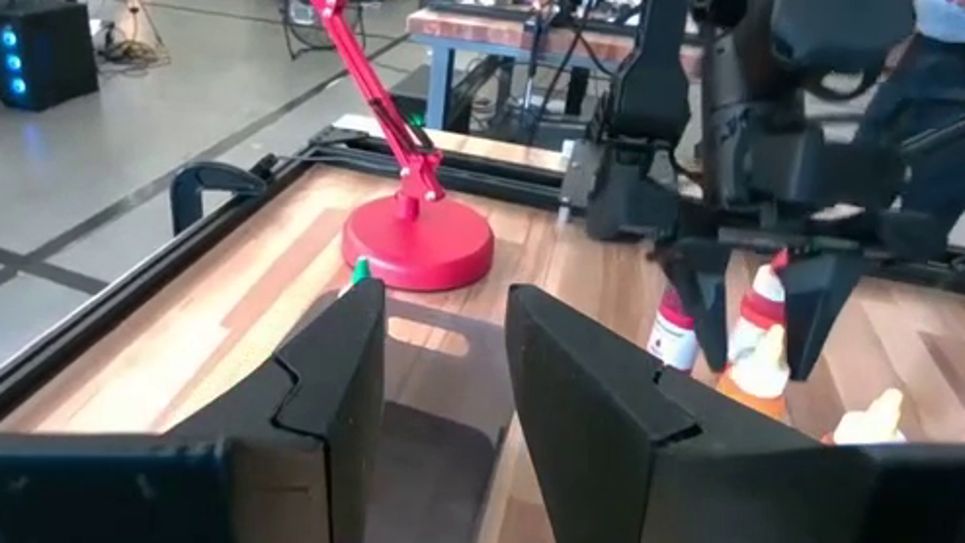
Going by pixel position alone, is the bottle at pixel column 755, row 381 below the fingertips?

Yes.

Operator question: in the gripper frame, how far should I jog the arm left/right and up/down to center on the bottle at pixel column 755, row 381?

Move 192mm right and 163mm down.

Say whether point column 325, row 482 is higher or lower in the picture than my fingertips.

In the picture, point column 325, row 482 appears lower than the fingertips.

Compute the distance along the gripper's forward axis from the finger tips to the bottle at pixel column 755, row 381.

208mm forward.

